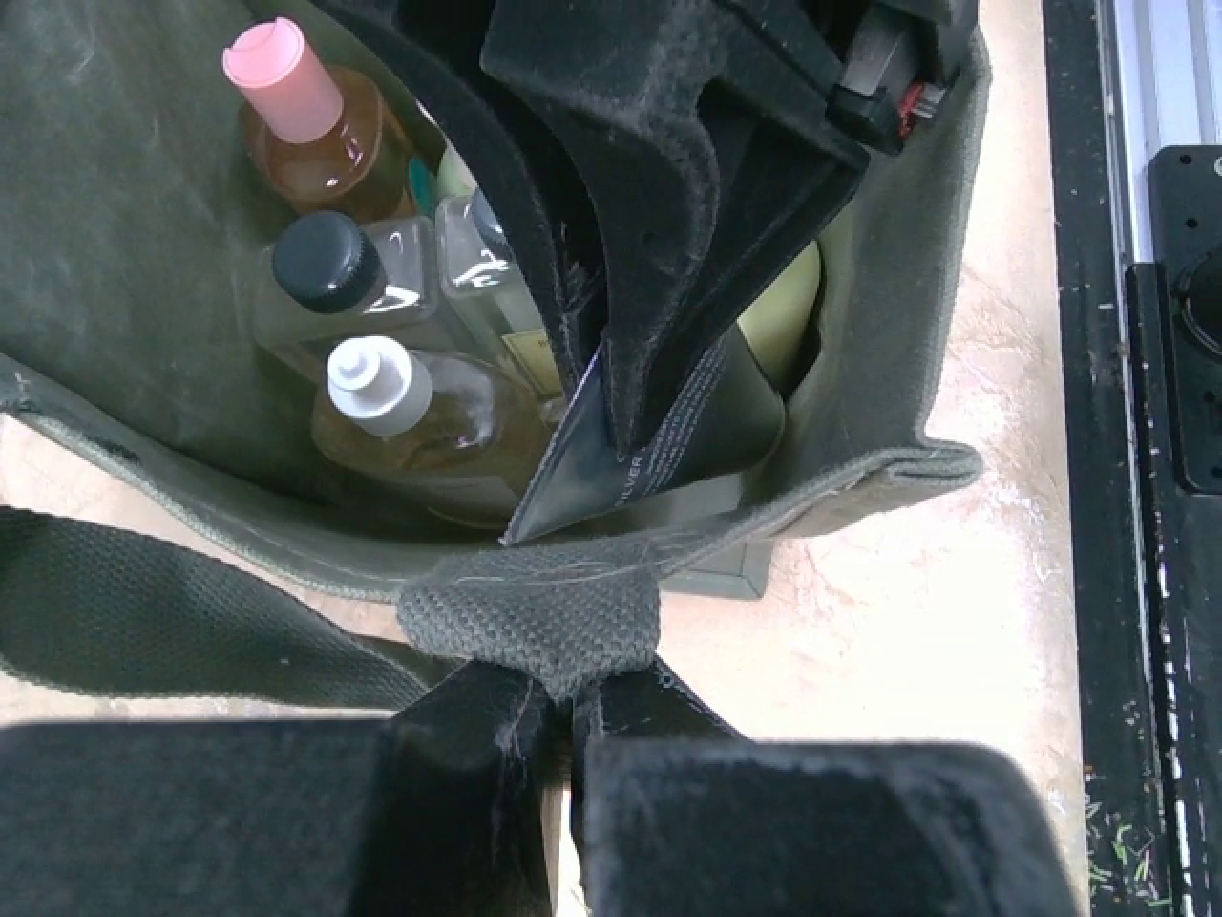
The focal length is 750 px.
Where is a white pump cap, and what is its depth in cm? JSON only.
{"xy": [379, 386], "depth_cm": 24.4}
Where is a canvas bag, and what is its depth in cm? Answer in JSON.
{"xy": [138, 214], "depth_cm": 25.6}
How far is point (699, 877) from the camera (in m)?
0.029
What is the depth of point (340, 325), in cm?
27.7
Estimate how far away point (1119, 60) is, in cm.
44.7
